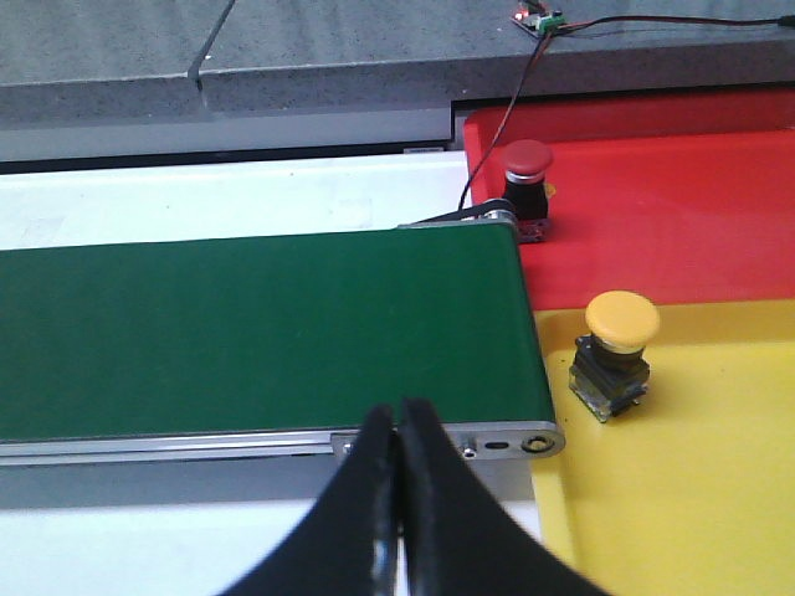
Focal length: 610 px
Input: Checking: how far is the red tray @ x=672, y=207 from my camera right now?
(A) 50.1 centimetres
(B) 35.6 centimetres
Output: (A) 50.1 centimetres
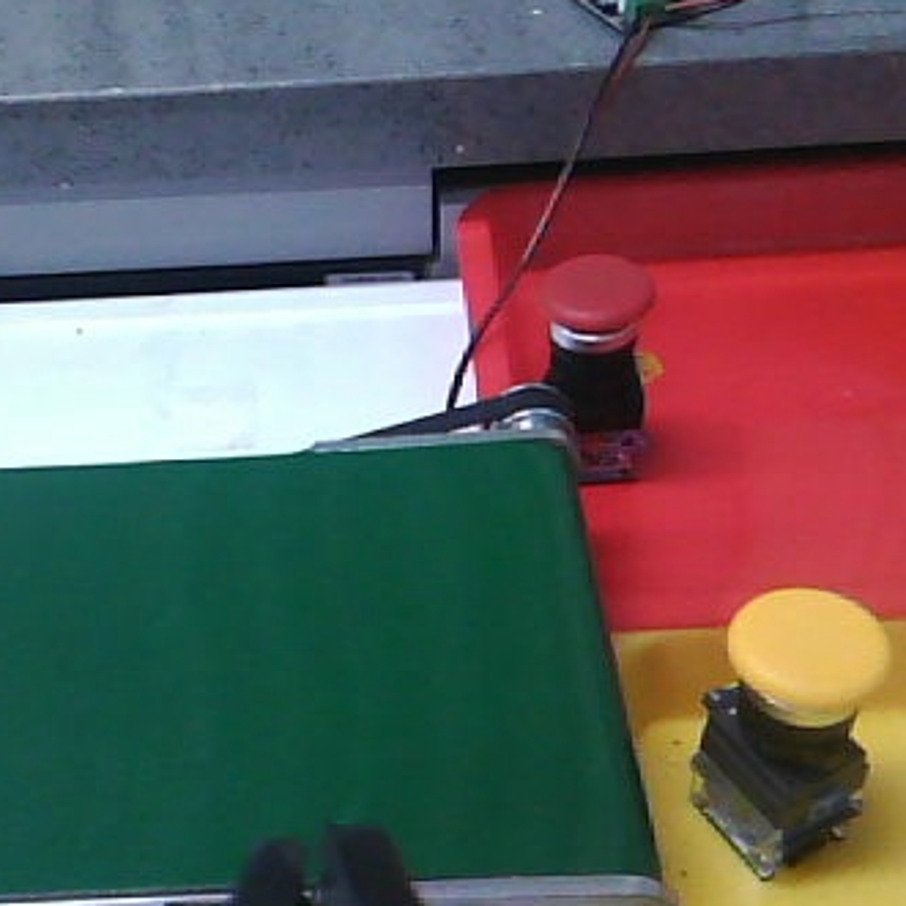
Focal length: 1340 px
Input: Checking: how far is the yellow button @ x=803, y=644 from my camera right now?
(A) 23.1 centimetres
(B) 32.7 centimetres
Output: (B) 32.7 centimetres
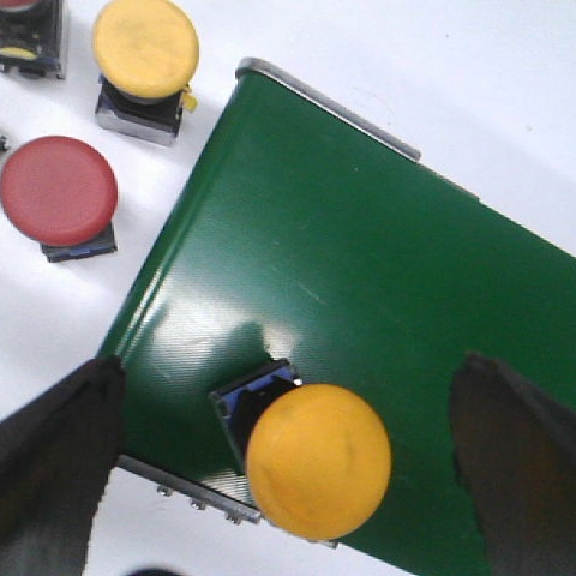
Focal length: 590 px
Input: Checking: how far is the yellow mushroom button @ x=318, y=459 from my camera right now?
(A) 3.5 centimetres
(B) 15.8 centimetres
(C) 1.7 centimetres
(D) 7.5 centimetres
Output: (B) 15.8 centimetres
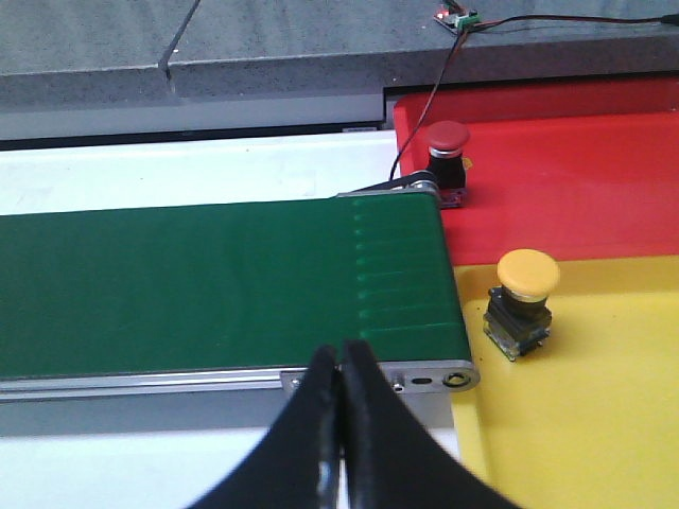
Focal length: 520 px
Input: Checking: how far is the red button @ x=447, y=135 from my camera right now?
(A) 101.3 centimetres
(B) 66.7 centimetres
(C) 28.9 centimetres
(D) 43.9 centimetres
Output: (D) 43.9 centimetres
